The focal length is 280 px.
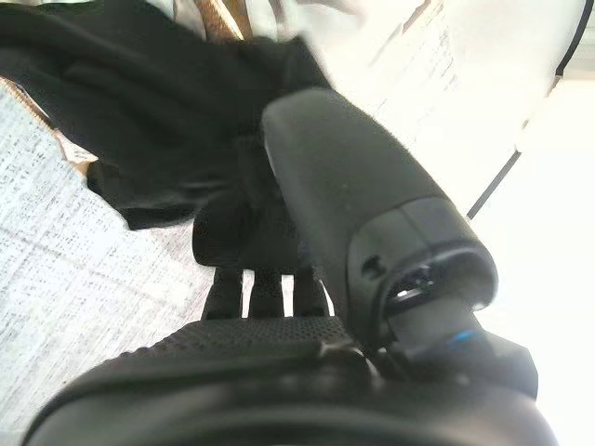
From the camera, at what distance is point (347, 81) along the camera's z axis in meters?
0.611

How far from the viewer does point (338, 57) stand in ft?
1.833

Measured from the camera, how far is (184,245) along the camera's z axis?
3.194ft

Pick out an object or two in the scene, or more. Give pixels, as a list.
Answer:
- black cloth (139, 112)
